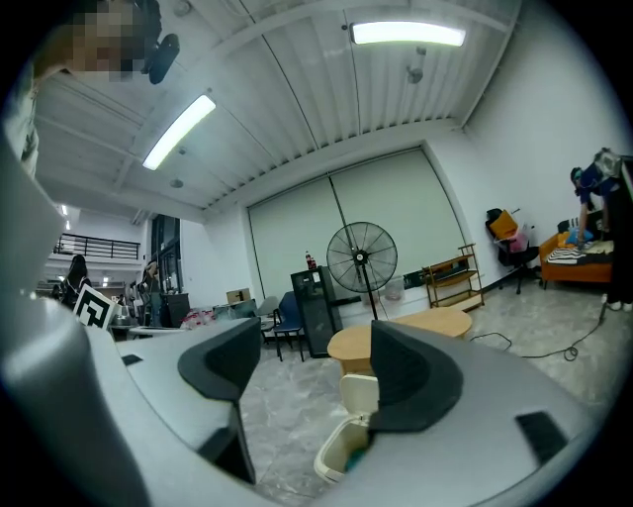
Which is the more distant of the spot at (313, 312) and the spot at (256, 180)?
spot at (256, 180)
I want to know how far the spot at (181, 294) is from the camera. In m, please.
2.45
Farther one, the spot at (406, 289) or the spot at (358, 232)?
spot at (406, 289)
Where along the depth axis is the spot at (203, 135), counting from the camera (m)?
1.35
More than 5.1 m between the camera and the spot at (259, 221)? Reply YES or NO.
NO.
